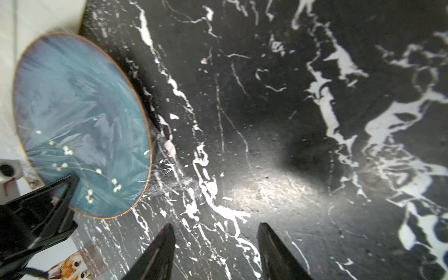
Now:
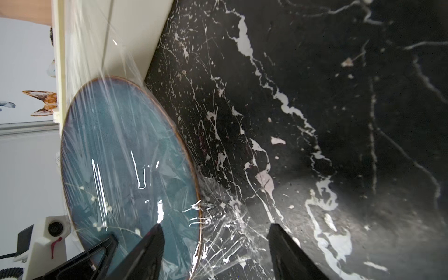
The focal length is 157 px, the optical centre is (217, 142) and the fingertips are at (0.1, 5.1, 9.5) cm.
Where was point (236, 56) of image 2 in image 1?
[141, 44]
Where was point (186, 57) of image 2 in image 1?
[105, 38]
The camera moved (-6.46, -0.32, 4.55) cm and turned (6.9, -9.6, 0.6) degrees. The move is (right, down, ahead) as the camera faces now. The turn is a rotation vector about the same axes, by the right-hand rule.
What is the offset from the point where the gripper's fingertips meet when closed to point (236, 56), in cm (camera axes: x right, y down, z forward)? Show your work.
Match in image 1: (141, 44)
Lens distortion: small
With the camera's turn undone = (141, 44) rotated by (-6.9, 9.6, -0.6) degrees = (174, 74)
Shift in x = 174 - 236 = -62 px
Pixels from centre = 174 - 217 = -43 px
Depth = (focal length * move right - pixels from centre * move ahead) / shift = (157 * (-6.46) - (-43) * 4.55) / (-62) = (-1014.22 - (-195.65)) / (-62) = -818.57 / (-62) = 13.2 cm
Right of the camera ~ 1.6 cm
Down from the camera ~ -6.8 cm
From the fingertips = (right, down, depth) - fingertips = (1.6, -6.8, 13.2) - (0.1, 5.1, 9.5) = (1.5, -11.9, 3.7) cm
If I closed now, would that point be between the fingertips? no
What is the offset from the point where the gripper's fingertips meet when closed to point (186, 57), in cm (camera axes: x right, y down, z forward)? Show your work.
Match in image 1: (105, 38)
Lens distortion: small
With the camera's turn undone = (105, 38) rotated by (-6.9, 9.6, -0.6) degrees = (145, 72)
Shift in x = 145 - 186 = -41 px
Pixels from centre = 145 - 217 = -72 px
Depth = (focal length * move right - pixels from centre * move ahead) / shift = (157 * (-6.46) - (-72) * 4.55) / (-41) = (-1014.22 - (-327.6)) / (-41) = -686.62 / (-41) = 16.7 cm
Right of the camera ~ -3.2 cm
Down from the camera ~ -8.3 cm
From the fingertips = (right, down, depth) - fingertips = (-3.2, -8.3, 16.7) - (0.1, 5.1, 9.5) = (-3.3, -13.4, 7.2) cm
If I closed now, would that point be between the fingertips? no
